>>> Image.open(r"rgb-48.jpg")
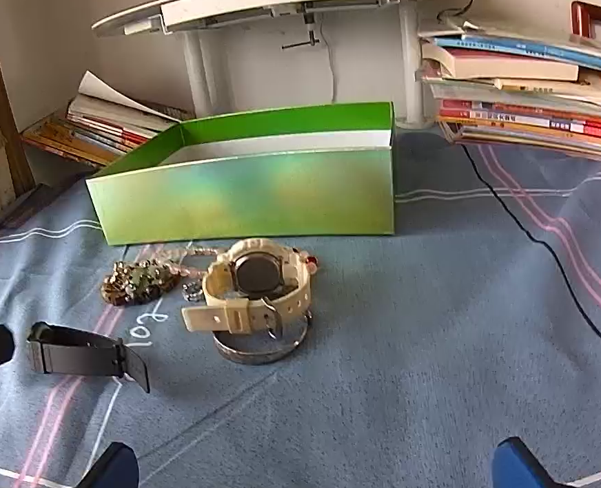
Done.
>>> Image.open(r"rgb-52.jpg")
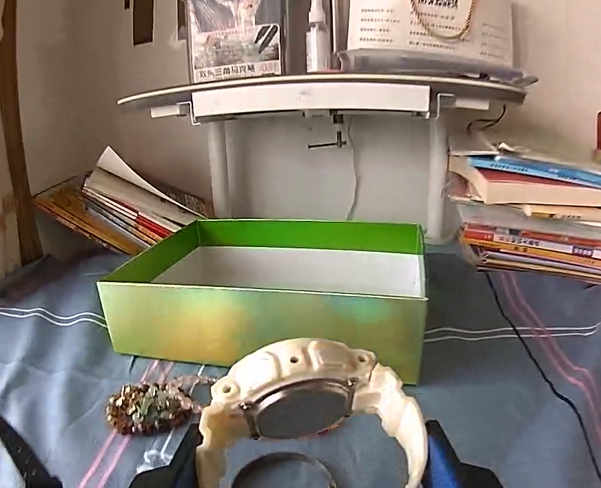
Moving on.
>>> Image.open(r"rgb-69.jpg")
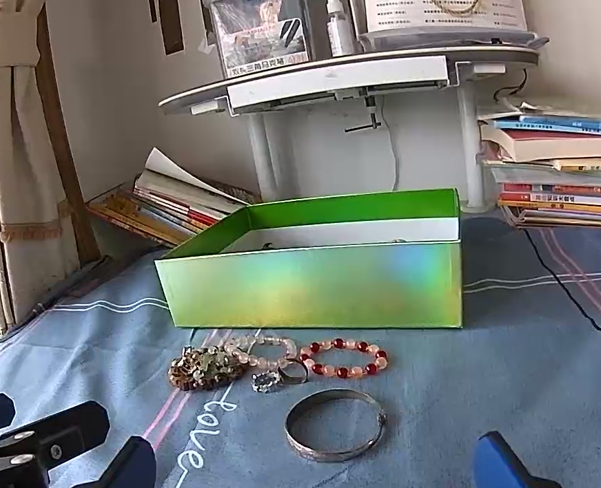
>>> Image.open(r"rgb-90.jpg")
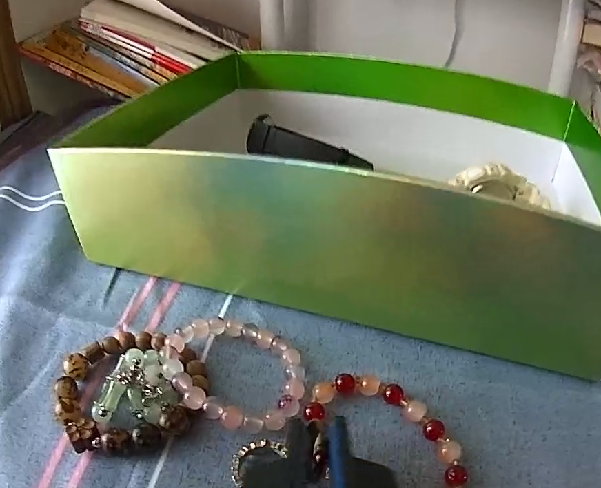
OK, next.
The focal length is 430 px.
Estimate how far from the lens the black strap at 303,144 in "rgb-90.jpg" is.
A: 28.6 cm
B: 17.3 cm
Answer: A
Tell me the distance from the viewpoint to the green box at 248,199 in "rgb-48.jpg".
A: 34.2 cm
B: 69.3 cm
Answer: A
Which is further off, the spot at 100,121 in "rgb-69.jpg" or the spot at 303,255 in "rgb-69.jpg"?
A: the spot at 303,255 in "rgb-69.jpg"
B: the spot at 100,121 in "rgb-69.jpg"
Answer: B
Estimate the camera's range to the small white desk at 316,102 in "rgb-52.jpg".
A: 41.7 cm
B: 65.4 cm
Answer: A
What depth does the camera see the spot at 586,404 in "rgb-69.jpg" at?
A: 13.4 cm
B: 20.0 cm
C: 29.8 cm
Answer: B
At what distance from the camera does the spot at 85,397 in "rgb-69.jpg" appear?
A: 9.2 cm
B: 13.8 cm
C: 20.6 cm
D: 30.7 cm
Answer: D
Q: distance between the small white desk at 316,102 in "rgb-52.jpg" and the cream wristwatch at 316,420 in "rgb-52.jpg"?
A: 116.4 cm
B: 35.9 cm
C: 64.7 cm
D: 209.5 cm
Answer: B
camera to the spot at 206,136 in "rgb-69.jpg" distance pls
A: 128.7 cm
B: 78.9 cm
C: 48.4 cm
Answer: B
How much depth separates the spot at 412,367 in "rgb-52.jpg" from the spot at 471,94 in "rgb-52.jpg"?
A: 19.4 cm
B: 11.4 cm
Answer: B
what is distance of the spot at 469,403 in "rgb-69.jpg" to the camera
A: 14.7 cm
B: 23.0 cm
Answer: B
